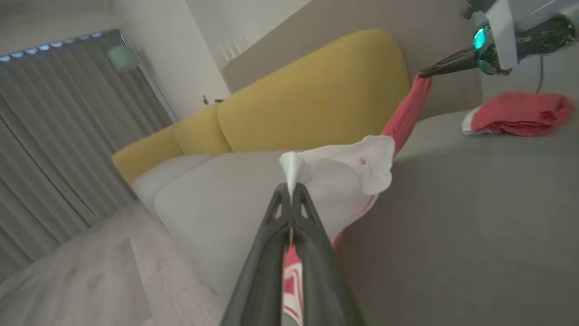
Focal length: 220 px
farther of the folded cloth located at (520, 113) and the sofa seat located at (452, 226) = folded cloth
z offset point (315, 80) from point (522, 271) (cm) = 58.4
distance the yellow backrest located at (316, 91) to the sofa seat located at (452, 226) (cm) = 65.0
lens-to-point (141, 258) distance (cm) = 138.0
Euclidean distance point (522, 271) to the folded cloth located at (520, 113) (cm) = 33.5
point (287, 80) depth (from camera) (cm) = 89.8
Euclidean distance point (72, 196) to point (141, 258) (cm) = 204.0
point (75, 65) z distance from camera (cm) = 251.6
